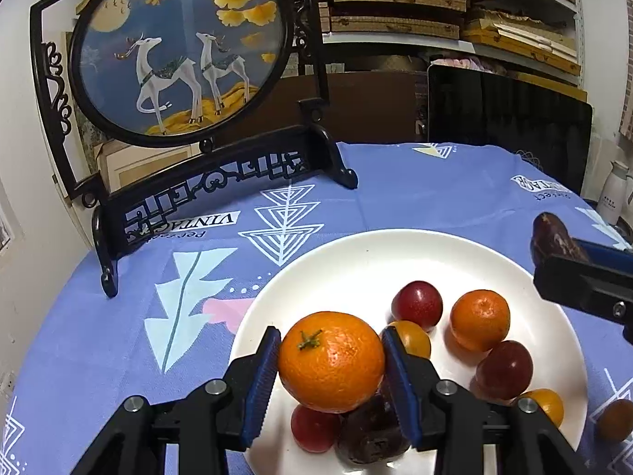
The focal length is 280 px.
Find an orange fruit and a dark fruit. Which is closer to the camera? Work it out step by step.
Orange fruit: at (330, 356), depth ≈ 9.9 cm
Dark fruit: at (419, 303), depth ≈ 18.6 cm
Depths: 9.9 < 18.6
Closer to the camera: orange fruit
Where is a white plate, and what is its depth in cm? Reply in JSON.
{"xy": [353, 280], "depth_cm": 24.6}
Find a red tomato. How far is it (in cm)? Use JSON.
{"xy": [315, 429], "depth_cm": 13.4}
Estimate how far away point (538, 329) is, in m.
0.182
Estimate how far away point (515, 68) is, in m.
0.873
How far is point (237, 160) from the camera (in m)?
0.368
